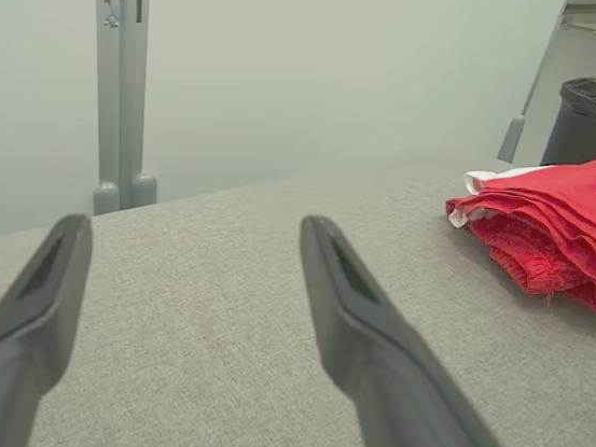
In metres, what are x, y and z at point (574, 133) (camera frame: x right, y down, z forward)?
(0.598, -0.203, 1.297)

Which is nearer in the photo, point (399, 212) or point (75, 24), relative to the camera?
point (399, 212)

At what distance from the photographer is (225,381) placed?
303 millimetres

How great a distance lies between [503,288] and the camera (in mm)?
445

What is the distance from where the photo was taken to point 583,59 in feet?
10.951

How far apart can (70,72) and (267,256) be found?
403 mm

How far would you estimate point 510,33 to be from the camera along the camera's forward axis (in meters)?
1.193

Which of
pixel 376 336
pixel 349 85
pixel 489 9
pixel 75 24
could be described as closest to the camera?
pixel 376 336

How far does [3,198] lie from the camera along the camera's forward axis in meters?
0.646

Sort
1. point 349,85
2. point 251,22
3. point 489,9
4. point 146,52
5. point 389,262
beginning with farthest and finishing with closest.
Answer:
1. point 489,9
2. point 349,85
3. point 251,22
4. point 146,52
5. point 389,262

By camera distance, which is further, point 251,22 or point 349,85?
point 349,85

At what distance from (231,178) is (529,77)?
79.6 cm

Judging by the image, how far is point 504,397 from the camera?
0.345 metres

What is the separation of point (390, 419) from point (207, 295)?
0.979ft

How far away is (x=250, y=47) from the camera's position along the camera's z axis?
0.796m

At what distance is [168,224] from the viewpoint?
44.8 centimetres

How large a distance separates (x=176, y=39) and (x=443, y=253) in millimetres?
466

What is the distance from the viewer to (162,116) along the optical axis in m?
0.755

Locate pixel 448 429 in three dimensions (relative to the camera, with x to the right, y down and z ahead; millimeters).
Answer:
(18, 25, 70)

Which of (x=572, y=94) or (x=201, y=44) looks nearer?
(x=201, y=44)

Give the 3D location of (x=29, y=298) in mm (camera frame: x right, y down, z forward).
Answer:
(-42, 12, 77)

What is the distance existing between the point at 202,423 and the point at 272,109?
673mm

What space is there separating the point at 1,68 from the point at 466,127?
99.0cm
